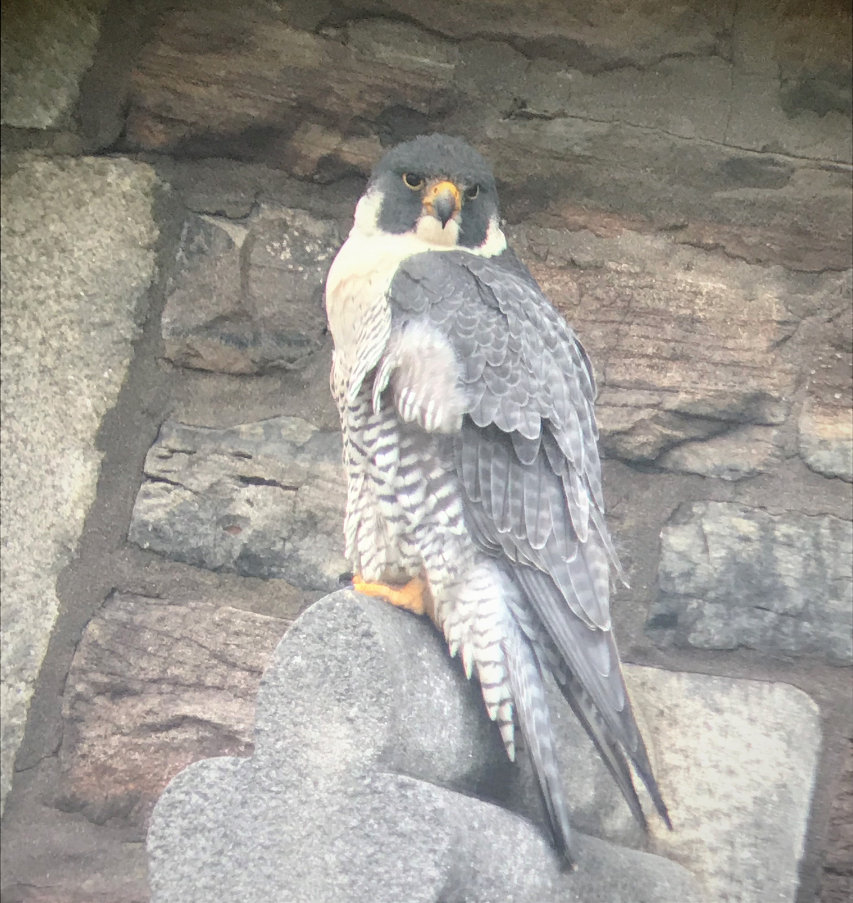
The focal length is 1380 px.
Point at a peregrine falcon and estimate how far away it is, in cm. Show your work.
Position in the image: (478, 460)
Edge pixels: (391, 151), (570, 861)
Size in pixels = sqrt((570 - 391)^2 + (861 - 151)^2) = 732 px
Actual size: about 37.8 cm
Distance from the camera = focal length * actual size / size in pixels = 1380 * 37.8 / 732 = 71.3 cm
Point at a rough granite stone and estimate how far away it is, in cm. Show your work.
Position in the image: (246, 500)
Edge pixels: (141, 486), (342, 515)
Size in pixels = sqrt((342 - 141)^2 + (515 - 486)^2) = 203 px
Actual size: about 12.3 cm
Distance from the camera = focal length * actual size / size in pixels = 1380 * 12.3 / 203 = 83.6 cm
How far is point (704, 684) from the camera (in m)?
0.79
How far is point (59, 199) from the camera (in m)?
0.85
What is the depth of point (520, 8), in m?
0.83
